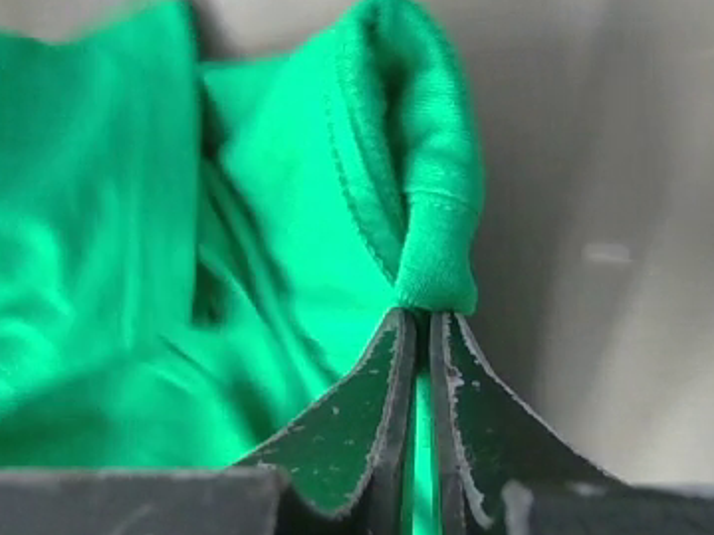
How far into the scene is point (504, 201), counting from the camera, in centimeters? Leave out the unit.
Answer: 19.7
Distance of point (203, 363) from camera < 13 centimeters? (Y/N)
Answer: N
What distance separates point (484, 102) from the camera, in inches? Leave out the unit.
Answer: 7.7
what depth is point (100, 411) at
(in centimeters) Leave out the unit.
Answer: 28.8
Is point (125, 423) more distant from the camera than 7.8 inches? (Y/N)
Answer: Y
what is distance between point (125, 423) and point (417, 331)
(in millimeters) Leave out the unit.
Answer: 189
